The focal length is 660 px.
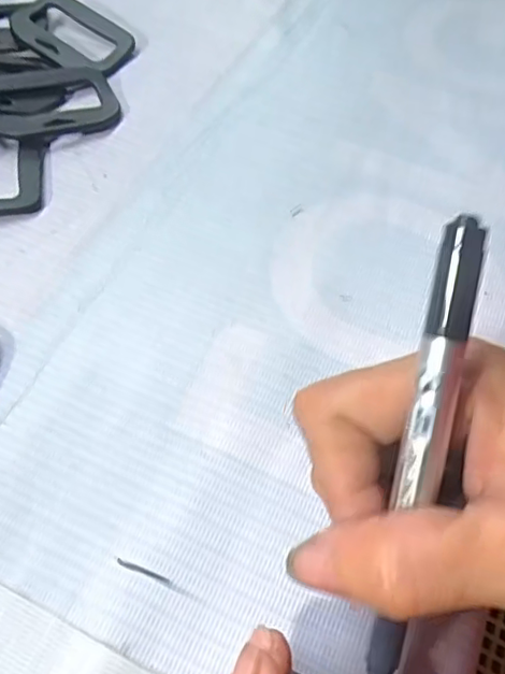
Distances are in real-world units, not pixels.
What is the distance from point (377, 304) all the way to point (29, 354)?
13.0 cm

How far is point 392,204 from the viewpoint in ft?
0.929

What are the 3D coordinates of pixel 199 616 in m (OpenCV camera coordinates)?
(-0.015, 0.079, 0.190)

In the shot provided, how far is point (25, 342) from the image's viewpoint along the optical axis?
238 millimetres

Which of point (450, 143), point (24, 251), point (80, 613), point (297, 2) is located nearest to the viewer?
point (80, 613)

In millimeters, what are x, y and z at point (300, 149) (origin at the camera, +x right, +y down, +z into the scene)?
(22, -86, 297)

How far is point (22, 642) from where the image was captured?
7.28 inches

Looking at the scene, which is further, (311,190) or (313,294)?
(311,190)

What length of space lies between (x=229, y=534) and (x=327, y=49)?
0.832 ft

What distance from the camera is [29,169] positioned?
0.918 ft

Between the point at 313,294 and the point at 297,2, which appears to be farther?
the point at 297,2

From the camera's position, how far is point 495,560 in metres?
0.139

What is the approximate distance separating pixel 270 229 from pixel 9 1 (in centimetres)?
21.2

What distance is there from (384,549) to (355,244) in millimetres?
151

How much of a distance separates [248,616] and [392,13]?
1.035 ft

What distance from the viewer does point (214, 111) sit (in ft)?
1.015

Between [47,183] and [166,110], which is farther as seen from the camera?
[166,110]

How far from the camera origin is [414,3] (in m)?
0.361

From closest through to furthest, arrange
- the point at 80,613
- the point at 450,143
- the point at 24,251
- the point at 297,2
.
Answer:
the point at 80,613 → the point at 24,251 → the point at 450,143 → the point at 297,2

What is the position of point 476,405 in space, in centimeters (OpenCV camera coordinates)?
(5.3, 1.6, 15.5)

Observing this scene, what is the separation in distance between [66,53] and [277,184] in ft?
0.440

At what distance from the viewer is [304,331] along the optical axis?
0.243m

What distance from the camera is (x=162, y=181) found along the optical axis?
11.04 inches
